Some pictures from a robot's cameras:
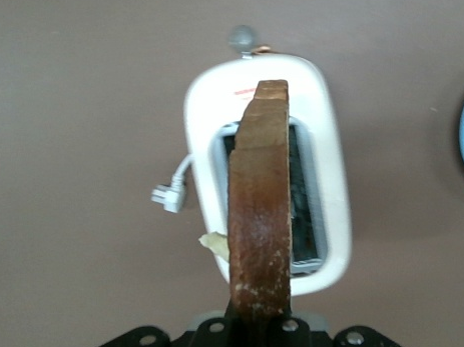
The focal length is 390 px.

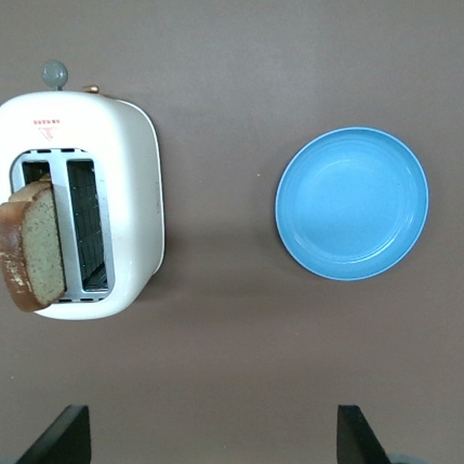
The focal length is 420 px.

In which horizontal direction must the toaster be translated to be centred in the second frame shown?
Right
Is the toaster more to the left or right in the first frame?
Right
